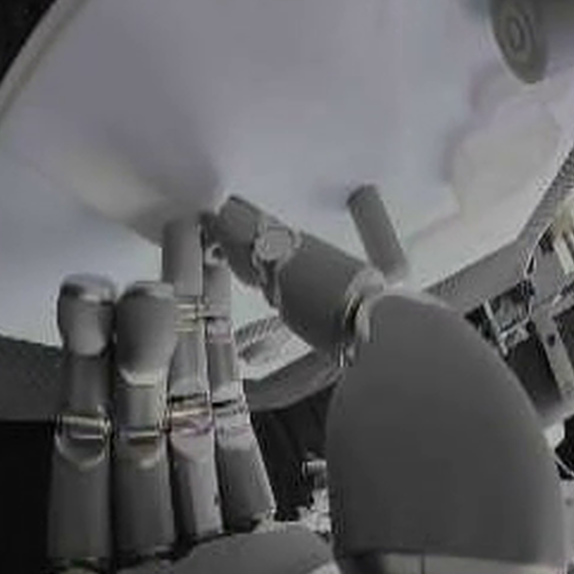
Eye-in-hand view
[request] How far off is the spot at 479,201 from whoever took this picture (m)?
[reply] 0.217
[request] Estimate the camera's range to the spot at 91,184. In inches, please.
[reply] 3.8
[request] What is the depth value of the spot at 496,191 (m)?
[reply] 0.210
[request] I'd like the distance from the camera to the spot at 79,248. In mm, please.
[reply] 125
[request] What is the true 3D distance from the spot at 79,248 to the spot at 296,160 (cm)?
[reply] 10.0
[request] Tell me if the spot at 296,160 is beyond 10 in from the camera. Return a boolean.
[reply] false
